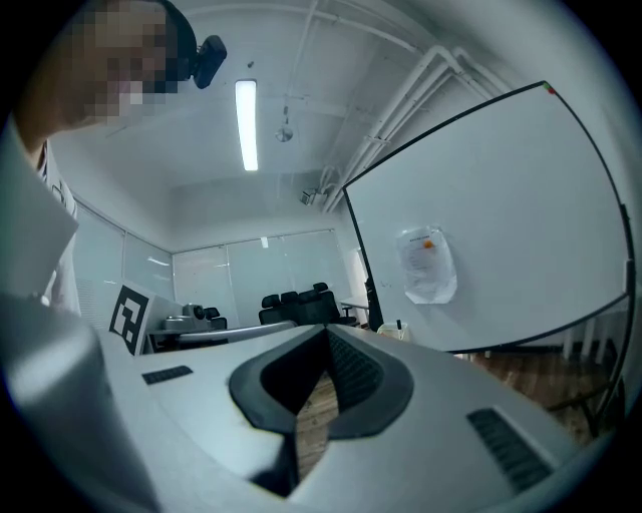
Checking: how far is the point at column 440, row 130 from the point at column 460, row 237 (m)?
about 0.44 meters
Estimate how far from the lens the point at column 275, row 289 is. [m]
about 2.82 meters
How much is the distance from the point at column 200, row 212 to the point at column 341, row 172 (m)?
about 2.93 meters
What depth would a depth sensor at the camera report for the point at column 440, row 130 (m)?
about 0.41 meters
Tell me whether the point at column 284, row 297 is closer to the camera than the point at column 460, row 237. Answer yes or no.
no
